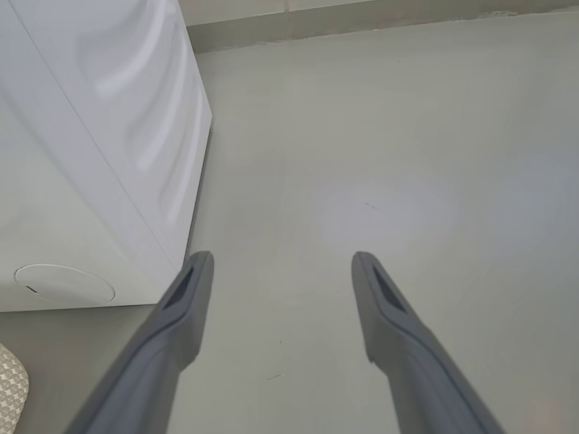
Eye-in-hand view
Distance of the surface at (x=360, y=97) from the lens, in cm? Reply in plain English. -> The z-distance from the camera to the surface at (x=360, y=97) is 69.5 centimetres.
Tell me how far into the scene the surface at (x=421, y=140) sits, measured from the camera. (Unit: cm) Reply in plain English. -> In this image, the depth of the surface at (x=421, y=140) is roughly 59.6 centimetres.
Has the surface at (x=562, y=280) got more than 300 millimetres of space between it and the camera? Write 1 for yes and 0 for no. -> 1
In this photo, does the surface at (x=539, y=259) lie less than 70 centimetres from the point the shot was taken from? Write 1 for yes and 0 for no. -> 1
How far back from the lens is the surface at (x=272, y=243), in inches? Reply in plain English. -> Seen from the camera, the surface at (x=272, y=243) lies at a depth of 19.7 inches.
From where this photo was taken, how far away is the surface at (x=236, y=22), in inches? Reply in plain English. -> Along the camera's viewing axis, the surface at (x=236, y=22) is 33.9 inches out.
